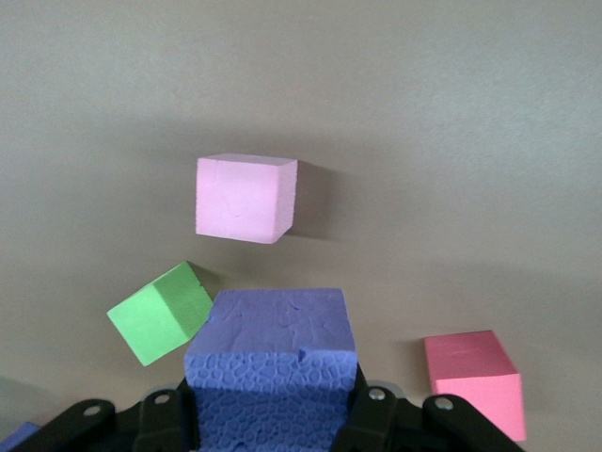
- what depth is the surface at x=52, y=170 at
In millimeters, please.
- It's roughly 365 mm from the lens.
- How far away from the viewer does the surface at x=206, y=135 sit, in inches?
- Around 12.7 in.
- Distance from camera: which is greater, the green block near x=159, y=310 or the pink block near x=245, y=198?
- The green block sits farther back.
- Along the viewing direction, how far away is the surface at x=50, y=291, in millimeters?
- Depth: 404 mm.
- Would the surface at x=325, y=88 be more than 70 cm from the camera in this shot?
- no
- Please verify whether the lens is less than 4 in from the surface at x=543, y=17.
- no
